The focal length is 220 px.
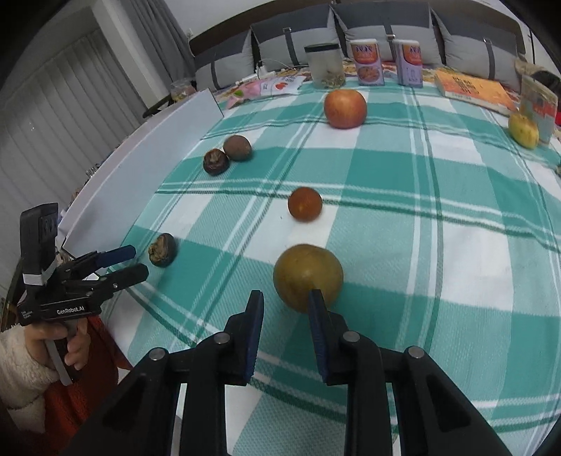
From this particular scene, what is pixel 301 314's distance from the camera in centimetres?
15.5

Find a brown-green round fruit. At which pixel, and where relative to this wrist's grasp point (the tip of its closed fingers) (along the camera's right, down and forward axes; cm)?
[308, 277], offset (1.3, -1.6, -0.7)

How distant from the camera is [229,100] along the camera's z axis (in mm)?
511

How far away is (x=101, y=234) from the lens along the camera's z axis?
270mm

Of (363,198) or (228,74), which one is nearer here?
(363,198)

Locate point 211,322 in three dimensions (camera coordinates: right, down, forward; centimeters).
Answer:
(-6.3, 7.1, 17.2)

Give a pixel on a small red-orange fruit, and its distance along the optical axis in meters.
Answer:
[304,203], 0.184 meters

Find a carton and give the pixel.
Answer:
(538,102)

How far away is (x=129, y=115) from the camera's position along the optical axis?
214.2cm

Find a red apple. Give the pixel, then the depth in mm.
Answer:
(345, 108), 250 mm

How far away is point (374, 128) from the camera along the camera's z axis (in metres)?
0.263

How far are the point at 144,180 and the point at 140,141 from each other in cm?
8.0

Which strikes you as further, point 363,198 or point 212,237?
point 212,237

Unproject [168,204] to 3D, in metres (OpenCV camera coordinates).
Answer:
(-0.190, -0.061, 0.317)

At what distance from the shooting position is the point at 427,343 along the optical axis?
11.1 centimetres

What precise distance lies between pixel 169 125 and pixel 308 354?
1.531 ft

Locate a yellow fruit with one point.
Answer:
(523, 131)

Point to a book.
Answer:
[473, 89]

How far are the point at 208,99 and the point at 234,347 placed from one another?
1.854 ft

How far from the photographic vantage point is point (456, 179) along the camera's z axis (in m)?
0.172

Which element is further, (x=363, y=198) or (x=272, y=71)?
(x=272, y=71)

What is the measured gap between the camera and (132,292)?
229 mm

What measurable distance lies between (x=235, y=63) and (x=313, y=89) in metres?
1.148
